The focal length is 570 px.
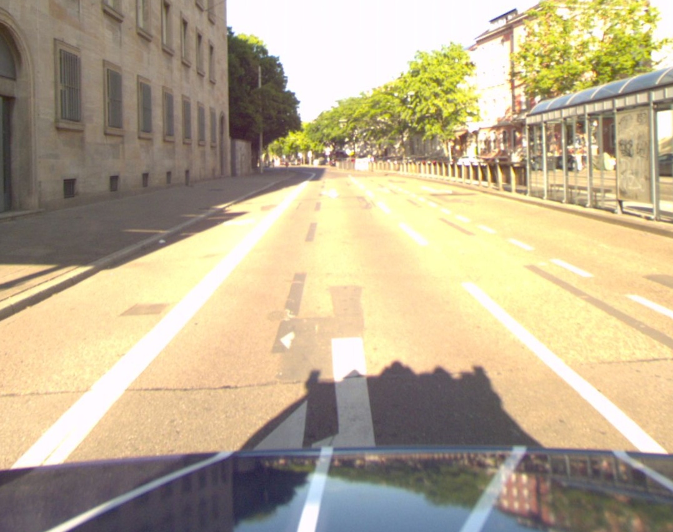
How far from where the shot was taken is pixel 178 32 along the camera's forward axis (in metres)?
26.1

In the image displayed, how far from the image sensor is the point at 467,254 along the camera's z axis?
9.60 metres

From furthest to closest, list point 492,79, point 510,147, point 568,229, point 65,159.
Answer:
point 492,79 → point 510,147 → point 65,159 → point 568,229

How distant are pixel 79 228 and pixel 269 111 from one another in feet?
140

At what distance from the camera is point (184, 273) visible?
867cm

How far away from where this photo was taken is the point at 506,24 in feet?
196

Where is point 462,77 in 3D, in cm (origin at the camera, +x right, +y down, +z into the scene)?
(1405, -2101, 6127)

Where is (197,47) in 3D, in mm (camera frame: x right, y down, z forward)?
(-7808, -12130, 30105)

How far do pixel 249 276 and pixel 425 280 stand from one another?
250 cm

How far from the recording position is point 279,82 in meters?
59.4

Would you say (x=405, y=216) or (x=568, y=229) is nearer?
(x=568, y=229)

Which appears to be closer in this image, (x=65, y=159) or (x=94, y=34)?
(x=65, y=159)

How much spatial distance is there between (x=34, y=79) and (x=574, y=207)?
1424 centimetres

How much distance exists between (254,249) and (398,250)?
266 cm

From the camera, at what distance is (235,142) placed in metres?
47.3

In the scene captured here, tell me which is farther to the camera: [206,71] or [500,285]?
[206,71]

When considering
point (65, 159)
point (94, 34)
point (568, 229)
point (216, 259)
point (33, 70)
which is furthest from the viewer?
point (94, 34)

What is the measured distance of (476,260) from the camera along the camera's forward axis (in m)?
8.94

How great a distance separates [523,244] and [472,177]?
49.6 ft

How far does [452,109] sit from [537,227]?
51690mm

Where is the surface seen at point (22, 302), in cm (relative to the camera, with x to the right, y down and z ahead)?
(-370, 40, 682)

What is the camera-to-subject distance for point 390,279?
7.85 metres

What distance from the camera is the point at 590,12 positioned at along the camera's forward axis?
38.5 m
